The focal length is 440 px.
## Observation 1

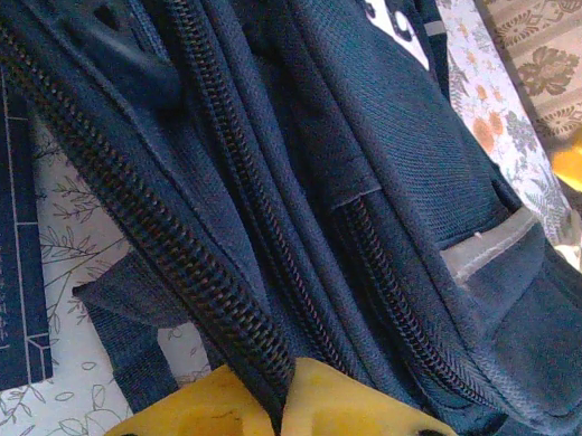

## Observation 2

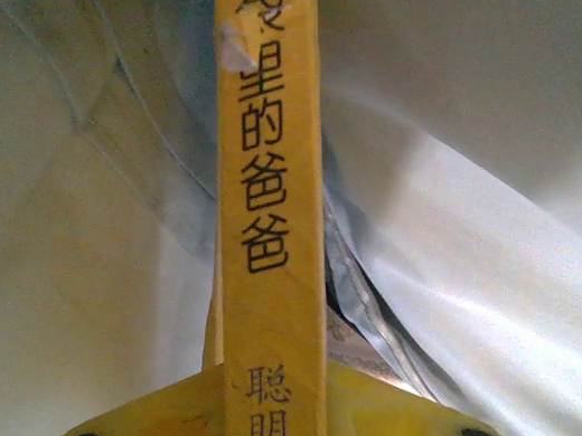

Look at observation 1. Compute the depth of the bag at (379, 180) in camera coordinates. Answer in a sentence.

Its depth is about 9.8 centimetres.

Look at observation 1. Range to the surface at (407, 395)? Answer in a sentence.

It's about 10.5 centimetres away.

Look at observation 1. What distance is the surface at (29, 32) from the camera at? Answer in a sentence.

It's about 6.5 centimetres away.

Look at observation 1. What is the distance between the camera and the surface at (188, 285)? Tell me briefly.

6.7 centimetres, roughly.

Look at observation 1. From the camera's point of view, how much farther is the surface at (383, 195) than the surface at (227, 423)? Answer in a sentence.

I'd say 2.7 centimetres.

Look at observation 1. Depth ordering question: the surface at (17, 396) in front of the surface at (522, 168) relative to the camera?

Yes.

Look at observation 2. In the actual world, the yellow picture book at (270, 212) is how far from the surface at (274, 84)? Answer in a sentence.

The distance is about 1.8 centimetres.

